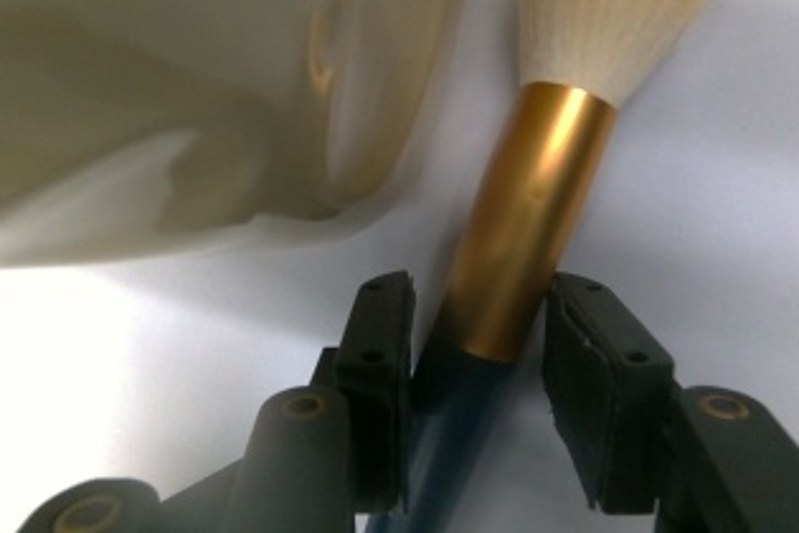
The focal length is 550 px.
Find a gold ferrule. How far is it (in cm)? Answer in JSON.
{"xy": [544, 161], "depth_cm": 7.4}
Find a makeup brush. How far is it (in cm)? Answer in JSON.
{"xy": [599, 24], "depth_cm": 6.9}
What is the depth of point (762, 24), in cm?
10.0
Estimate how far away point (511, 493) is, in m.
0.113
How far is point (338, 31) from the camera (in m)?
0.107
